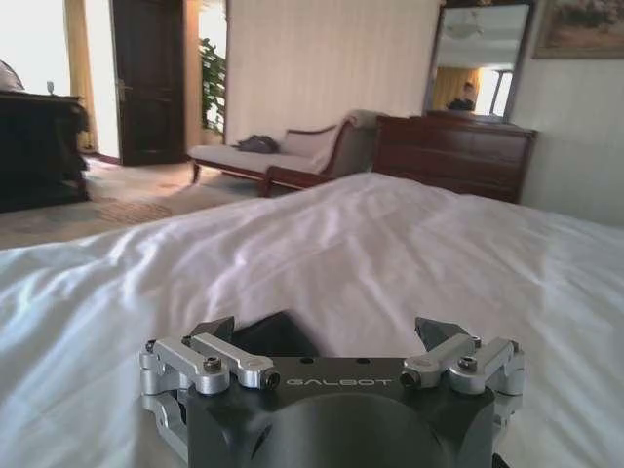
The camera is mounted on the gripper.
### The surface at (143,44) farther than the surface at (408,52) by? Reply in plain English.
Looks like 97.3 centimeters.

### What's the range from the camera to the surface at (509,244)? Reply in plain English.
Maybe 88.9 centimeters.

### the depth at the surface at (409,342)? Reply in plain English.
I'd say 48.8 centimeters.

### Find the depth of the surface at (336,341). Reply in plain English.
That's 48.3 centimeters.

### Estimate depth: the surface at (420,160). Reply in plain English.
Approximately 298.1 centimeters.

### From where this photo was taken, how far away is the surface at (28,270)? Reply in plain English.
56.1 centimeters or so.

### Can you estimate how far the surface at (336,341) is from the surface at (509,244)? Reply in plain English.
They're about 60.8 centimeters apart.

